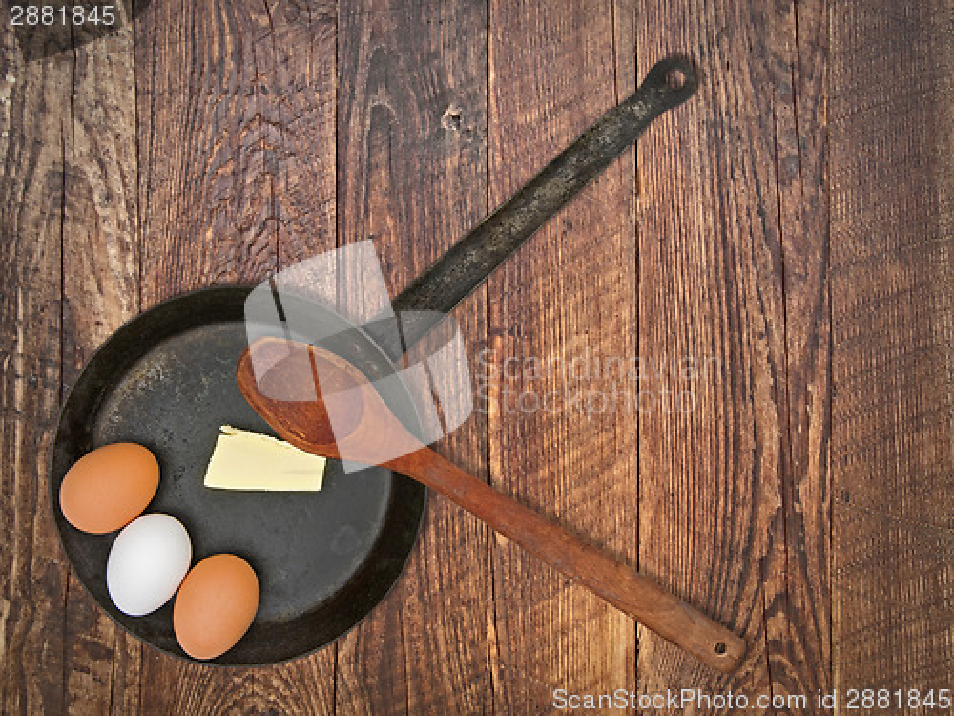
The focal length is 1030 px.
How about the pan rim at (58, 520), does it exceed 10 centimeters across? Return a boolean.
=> True
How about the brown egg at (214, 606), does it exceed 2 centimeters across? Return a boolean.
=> True
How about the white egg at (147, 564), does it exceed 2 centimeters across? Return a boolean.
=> True
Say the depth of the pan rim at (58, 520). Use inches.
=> Around 21.8 inches
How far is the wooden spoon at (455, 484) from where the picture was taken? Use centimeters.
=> Around 54.3 centimeters
